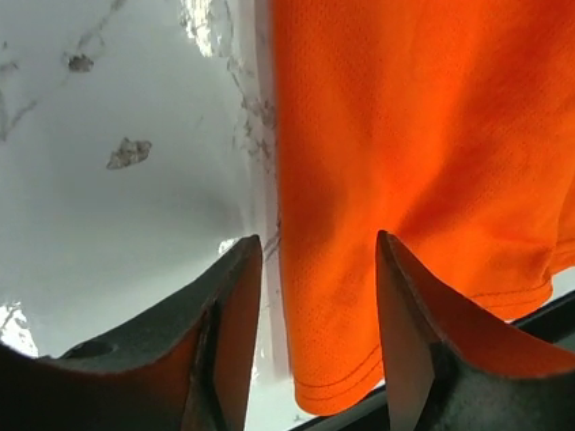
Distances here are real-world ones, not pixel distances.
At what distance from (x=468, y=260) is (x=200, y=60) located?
128 mm

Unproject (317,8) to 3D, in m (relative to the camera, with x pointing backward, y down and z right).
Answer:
(-0.122, -0.048, 0.007)

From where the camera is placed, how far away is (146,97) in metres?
0.123

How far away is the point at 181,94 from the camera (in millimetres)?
127

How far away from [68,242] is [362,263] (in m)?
0.088

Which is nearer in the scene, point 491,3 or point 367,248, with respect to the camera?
point 491,3

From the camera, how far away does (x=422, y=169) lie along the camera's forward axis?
17.2 cm

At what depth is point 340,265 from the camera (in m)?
0.166

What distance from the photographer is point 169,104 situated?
5.00 inches

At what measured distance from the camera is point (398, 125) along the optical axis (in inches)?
6.16

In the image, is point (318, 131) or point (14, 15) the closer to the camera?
point (14, 15)

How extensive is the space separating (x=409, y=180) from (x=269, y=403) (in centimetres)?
10.1

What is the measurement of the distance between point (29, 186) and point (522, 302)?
7.37 inches

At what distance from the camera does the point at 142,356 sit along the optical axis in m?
0.069

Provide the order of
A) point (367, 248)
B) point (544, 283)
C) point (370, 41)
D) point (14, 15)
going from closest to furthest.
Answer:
point (14, 15) < point (370, 41) < point (367, 248) < point (544, 283)

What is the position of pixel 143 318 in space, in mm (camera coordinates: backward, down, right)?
(-90, 17, -24)

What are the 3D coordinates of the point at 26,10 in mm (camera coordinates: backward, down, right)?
(-104, -40, -51)

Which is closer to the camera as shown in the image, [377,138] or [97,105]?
[97,105]

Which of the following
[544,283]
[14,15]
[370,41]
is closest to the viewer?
[14,15]

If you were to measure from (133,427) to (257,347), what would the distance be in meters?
0.133

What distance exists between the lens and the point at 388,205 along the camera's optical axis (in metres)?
0.172

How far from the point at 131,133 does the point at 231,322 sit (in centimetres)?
5.4

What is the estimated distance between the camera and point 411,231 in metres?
0.183
